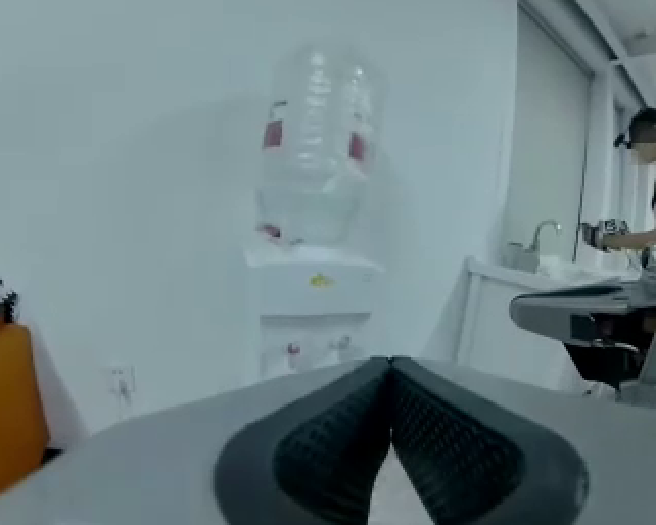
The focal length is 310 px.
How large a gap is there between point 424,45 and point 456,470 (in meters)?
1.346

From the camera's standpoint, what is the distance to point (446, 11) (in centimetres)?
99.8

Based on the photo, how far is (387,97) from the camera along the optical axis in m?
0.988

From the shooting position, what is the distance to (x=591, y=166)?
2051 millimetres

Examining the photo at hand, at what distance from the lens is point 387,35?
931 mm

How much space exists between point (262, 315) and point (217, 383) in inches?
20.66

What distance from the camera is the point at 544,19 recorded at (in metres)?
1.462

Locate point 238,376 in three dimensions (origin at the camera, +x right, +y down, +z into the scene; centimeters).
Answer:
(-29.2, 36.9, 99.3)

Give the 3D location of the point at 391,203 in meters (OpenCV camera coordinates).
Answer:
(0.227, -0.214, 1.085)

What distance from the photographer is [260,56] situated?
0.802 meters

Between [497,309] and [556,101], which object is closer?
[497,309]

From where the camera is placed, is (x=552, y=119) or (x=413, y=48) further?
(x=552, y=119)

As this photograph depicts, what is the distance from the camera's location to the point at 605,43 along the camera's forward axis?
1622 millimetres

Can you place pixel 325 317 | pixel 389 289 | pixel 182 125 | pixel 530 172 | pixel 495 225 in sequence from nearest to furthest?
pixel 325 317, pixel 182 125, pixel 389 289, pixel 495 225, pixel 530 172

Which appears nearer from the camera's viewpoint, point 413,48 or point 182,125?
point 182,125

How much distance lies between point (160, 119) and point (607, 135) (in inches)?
127.78

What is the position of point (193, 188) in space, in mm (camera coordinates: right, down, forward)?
(-379, -194, 830)

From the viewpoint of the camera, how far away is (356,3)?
2.811 ft

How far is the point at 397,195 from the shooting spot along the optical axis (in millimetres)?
1086

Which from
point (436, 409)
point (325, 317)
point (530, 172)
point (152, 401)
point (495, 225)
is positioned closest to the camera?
point (436, 409)

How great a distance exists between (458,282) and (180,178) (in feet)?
3.792

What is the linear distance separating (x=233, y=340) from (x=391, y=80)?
3.395 ft

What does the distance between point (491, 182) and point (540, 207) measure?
2.485 feet
